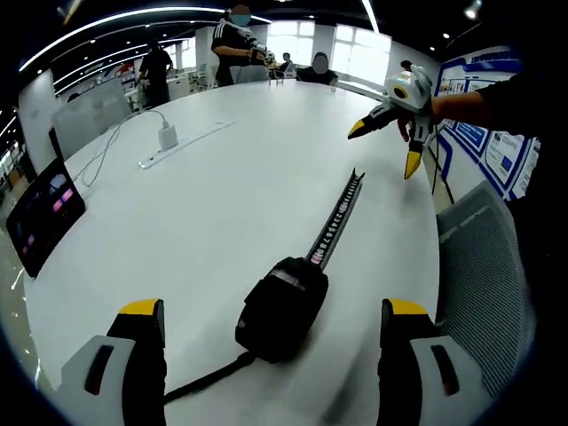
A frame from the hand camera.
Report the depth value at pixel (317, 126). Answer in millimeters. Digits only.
545
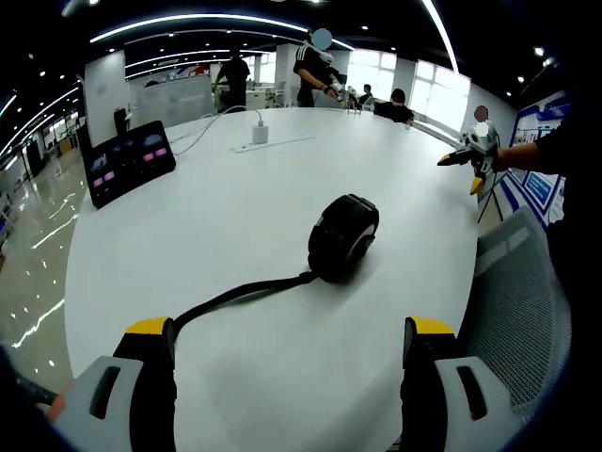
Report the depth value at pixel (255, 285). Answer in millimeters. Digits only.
190
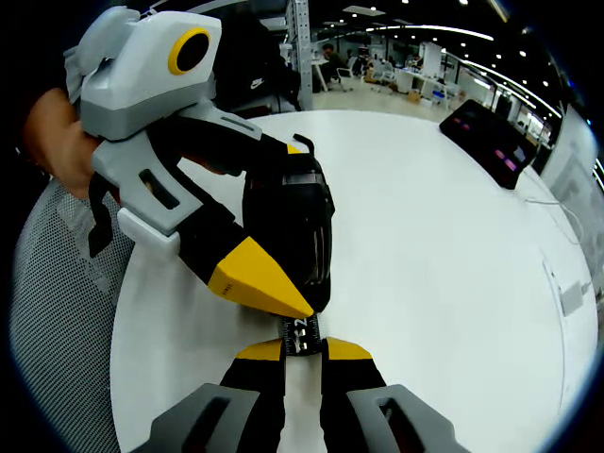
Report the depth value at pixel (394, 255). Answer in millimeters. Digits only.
159
